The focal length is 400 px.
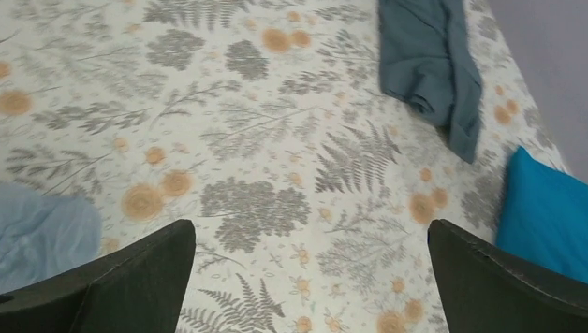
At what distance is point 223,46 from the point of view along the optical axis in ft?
1.75

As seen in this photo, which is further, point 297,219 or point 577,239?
point 577,239

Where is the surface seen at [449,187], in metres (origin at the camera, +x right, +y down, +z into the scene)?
(0.237, 0.032, 0.596)

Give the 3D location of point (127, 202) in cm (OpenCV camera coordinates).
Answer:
(-17.2, 3.8, 42.7)

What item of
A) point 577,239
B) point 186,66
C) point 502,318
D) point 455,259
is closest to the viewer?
point 502,318

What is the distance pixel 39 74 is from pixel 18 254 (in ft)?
0.69

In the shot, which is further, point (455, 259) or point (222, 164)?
point (222, 164)

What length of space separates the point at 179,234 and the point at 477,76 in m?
0.65

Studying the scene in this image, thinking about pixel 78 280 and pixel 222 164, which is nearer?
pixel 78 280

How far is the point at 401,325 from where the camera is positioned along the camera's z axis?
492 mm

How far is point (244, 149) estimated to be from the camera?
49.6 centimetres

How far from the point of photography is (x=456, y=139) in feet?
1.99

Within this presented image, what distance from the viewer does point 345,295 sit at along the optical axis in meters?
0.48

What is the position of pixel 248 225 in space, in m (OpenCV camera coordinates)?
(-0.051, 0.068, 0.465)

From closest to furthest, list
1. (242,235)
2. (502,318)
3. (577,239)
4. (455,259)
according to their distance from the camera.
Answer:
(502,318) < (455,259) < (242,235) < (577,239)

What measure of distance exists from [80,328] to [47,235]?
30.2 cm

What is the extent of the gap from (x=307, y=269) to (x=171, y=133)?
0.22 metres

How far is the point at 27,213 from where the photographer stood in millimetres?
334

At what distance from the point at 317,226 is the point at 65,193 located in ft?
0.90

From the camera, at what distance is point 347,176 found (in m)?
0.54

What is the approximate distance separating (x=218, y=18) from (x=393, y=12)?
29.3cm

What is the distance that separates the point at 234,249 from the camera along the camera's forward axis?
44.9cm

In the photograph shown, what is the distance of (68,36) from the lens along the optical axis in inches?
18.32
